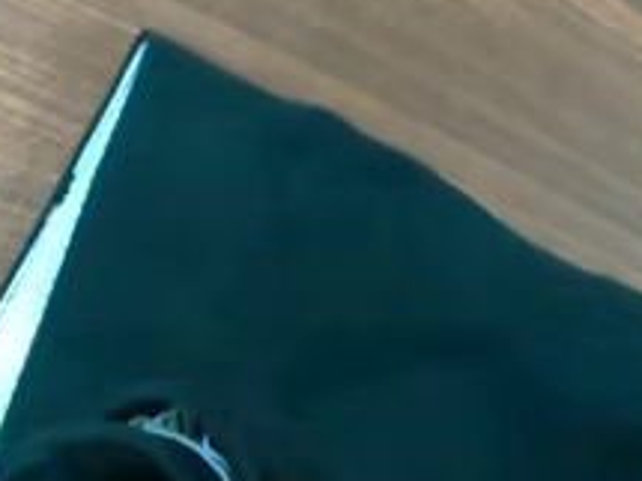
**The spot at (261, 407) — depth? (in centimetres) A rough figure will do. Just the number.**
25

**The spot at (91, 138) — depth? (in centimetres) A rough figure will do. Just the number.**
24

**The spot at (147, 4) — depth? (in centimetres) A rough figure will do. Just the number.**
27

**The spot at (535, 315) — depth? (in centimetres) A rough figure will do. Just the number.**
30

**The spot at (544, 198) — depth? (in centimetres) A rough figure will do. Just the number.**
33

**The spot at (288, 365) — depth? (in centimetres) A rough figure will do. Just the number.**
25

